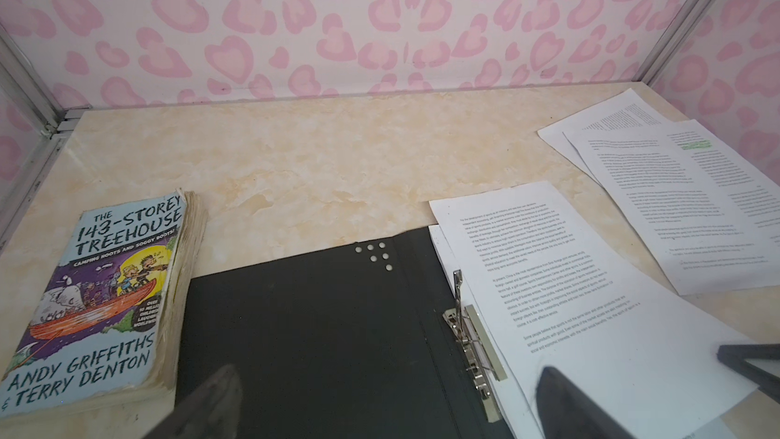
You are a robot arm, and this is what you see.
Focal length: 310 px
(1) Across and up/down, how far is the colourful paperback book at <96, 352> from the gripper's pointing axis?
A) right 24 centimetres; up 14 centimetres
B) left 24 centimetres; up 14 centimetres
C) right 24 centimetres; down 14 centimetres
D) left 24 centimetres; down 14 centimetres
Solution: D
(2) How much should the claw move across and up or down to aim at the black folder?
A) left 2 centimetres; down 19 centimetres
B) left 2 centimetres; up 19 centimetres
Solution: A
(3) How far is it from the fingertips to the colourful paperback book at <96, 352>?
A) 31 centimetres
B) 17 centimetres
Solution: A
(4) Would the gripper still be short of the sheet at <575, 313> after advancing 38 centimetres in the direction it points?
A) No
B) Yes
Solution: A
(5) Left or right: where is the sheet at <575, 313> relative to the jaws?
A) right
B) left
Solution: A
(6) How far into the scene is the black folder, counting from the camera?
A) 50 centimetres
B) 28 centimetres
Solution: B
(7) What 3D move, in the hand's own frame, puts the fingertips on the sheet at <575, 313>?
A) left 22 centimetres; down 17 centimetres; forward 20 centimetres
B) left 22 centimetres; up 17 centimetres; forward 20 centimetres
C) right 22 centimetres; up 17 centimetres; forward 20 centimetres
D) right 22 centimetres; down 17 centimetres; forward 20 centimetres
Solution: D
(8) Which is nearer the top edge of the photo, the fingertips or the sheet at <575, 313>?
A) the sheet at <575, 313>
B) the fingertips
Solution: A
